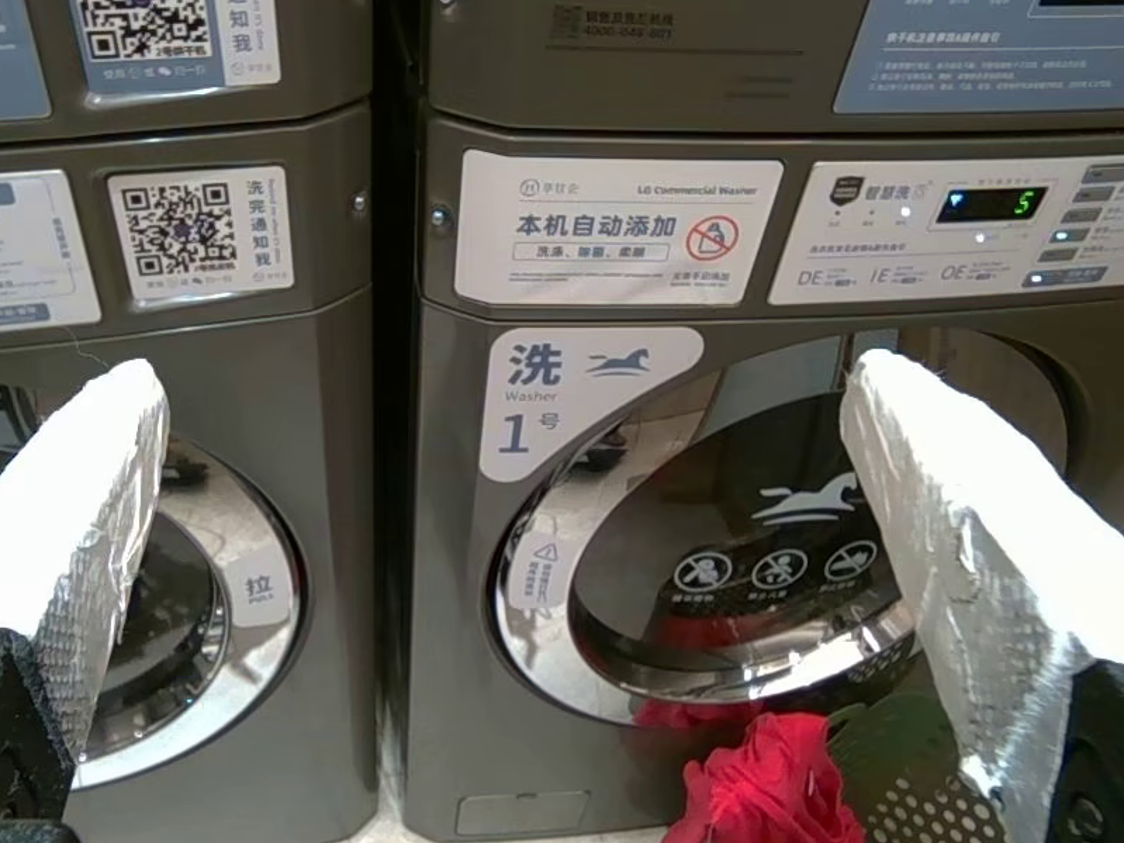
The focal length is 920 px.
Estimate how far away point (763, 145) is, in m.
0.528
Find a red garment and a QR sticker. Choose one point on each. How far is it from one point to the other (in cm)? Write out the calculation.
Red garment: pixel (775, 822), depth ≈ 93.8 cm
QR sticker: pixel (200, 217), depth ≈ 54.1 cm
Offset in the image plane ≈ 72.8 cm
Depth offset = 93.8 − 54.1 = 39.7 cm
Total distance = √(offset in the image plane² + depth offset²) = √(72.8² + 39.7²) = 82.9 cm
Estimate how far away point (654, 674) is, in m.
0.944
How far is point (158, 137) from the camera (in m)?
0.503
